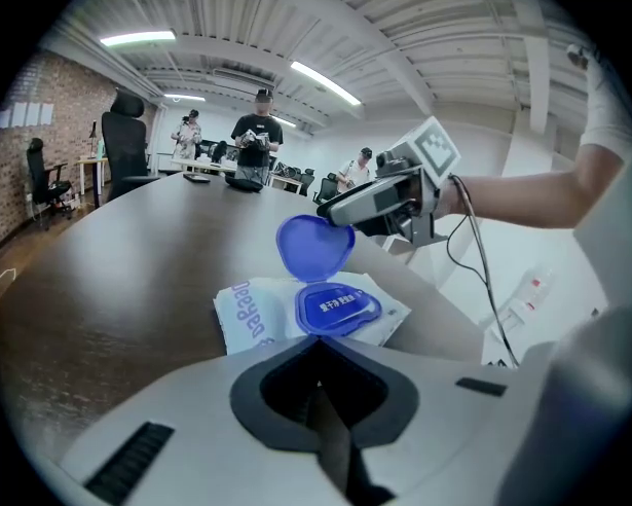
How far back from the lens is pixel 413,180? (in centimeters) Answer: 16.2 centimetres
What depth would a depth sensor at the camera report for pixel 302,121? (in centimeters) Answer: 458.0 centimetres
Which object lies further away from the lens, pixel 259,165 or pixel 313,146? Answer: pixel 313,146
